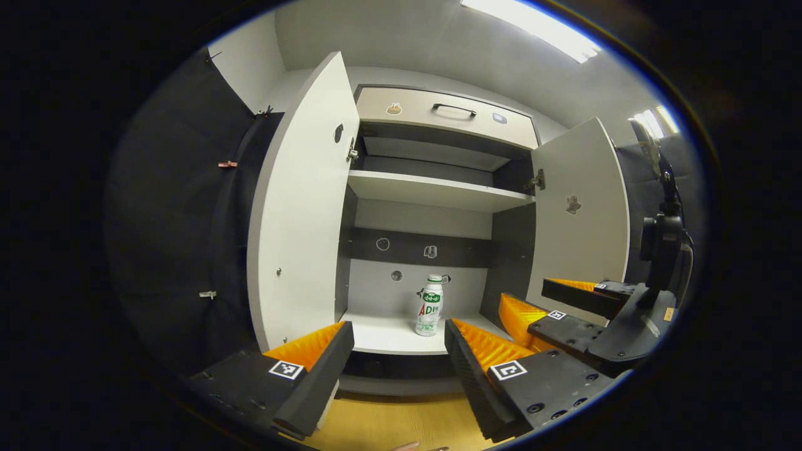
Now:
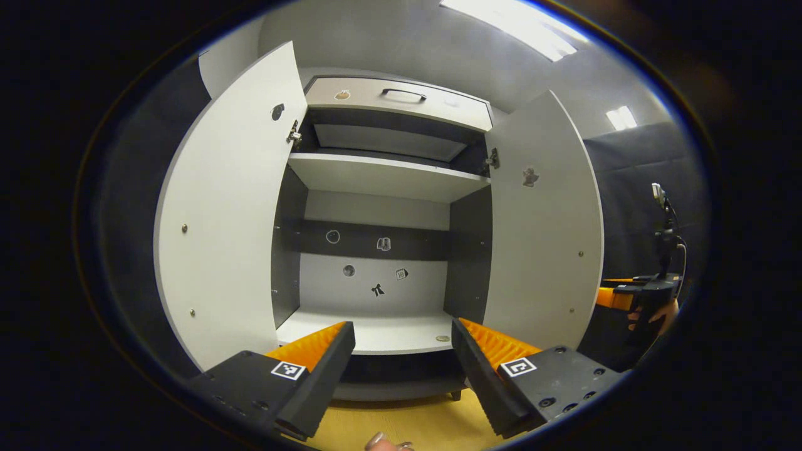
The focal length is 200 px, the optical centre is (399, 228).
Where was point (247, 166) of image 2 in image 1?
[317, 192]
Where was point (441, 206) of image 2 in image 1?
[484, 216]
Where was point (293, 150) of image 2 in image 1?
[351, 167]
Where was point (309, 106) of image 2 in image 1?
[362, 120]
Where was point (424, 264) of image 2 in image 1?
[466, 271]
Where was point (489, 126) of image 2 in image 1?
[535, 145]
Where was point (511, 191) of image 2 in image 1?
[554, 214]
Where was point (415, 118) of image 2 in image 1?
[465, 136]
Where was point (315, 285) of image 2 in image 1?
[363, 288]
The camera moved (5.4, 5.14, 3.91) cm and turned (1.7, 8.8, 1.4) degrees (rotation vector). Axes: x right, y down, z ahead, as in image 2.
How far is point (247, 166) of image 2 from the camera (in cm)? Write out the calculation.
In image 1: (317, 192)
Lens distortion: too large to triangulate
Depth by eye ≈ 20.8 cm
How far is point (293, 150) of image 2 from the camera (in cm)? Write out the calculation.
In image 1: (351, 167)
Lens distortion: too large to triangulate
Depth by eye ≈ 37.5 cm
